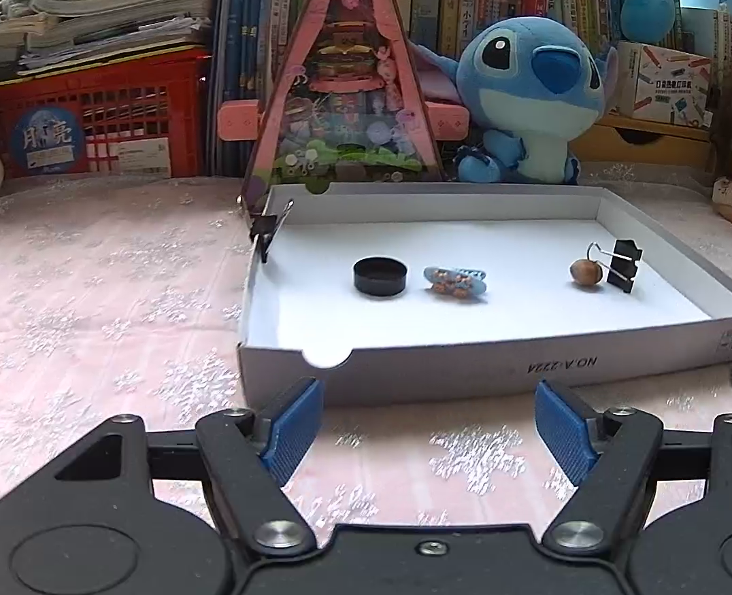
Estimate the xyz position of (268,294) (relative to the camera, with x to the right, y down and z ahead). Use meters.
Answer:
(-0.058, -0.001, 0.299)

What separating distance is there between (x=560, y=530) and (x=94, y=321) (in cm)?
28.9

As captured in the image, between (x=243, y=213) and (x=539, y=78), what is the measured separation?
0.926 feet

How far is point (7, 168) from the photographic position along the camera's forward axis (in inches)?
18.57

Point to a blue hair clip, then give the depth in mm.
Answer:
[456,281], 306 mm

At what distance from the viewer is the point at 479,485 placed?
7.50 inches

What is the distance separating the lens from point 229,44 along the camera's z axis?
1.501 ft

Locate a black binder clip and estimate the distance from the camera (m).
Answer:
(622, 260), 0.321 m

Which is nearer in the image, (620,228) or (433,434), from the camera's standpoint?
(433,434)

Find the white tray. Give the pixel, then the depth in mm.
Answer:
(503, 363), 222 mm

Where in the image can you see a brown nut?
(586, 270)

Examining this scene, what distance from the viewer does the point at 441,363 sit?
0.714ft

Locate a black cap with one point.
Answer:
(379, 277)

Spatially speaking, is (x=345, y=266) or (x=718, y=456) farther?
(x=345, y=266)

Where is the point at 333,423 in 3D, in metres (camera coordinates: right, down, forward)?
(-0.015, 0.056, 0.221)

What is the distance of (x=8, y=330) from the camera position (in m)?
0.262

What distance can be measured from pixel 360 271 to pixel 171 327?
0.399ft

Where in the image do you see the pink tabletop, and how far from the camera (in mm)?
(61, 312), 283 mm

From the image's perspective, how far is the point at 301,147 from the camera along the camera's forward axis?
0.422 meters

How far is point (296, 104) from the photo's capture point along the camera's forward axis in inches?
16.11

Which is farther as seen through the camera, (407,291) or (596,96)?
(596,96)

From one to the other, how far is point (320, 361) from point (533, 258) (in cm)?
21.5

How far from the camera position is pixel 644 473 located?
0.072 metres
